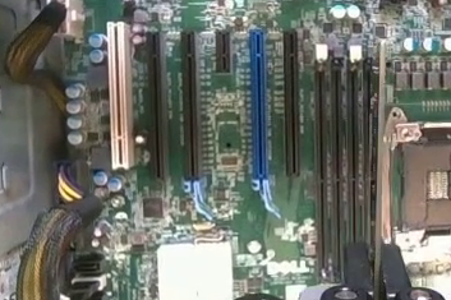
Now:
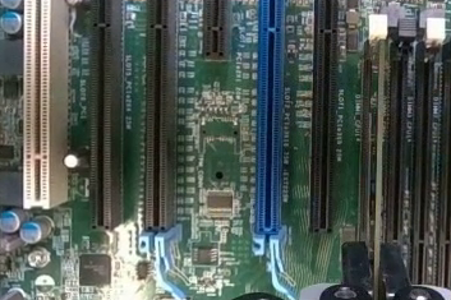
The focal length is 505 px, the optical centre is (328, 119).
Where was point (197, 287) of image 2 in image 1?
[217, 215]
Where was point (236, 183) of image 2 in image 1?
[239, 149]
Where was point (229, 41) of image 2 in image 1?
[231, 62]
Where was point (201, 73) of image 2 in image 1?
[214, 82]
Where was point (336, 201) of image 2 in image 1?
[301, 157]
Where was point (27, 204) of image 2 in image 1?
[114, 167]
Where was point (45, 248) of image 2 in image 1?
[120, 195]
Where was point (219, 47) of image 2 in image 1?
[226, 67]
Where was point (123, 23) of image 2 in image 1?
[164, 53]
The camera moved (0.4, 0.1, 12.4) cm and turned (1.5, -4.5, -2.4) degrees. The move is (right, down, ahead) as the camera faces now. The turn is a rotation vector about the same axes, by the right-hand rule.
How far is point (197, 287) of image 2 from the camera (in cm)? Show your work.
In image 1: (217, 215)
Lens distortion: small
Corrected for the turn = (217, 215) rotated by (-1.5, 4.5, 2.4) degrees = (253, 223)
Disparity in y = 223 - 287 = -64 px
Pixels from centre = 223 - 119 = 104 px
Depth = (focal length * move down - pixels from centre * move ahead) / disparity = (505 * 0.1 - 104 * 12.4) / (-64) = (50.5 - 1289.6) / (-64) = -1239.1 / (-64) = 19.4 cm
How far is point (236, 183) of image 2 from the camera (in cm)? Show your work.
In image 1: (239, 149)
Lens distortion: small
Corrected for the turn = (239, 149) rotated by (-1.5, 4.5, 2.4) degrees = (278, 159)
Disparity in x = 278 - 236 = 42 px
Pixels from centre = 278 - 328 = -50 px
Depth = (focal length * move right - pixels from centre * move ahead) / disparity = (505 * 0.4 - (-50) * 12.4) / 42 = (202 - (-620)) / 42 = 822 / 42 = 19.6 cm
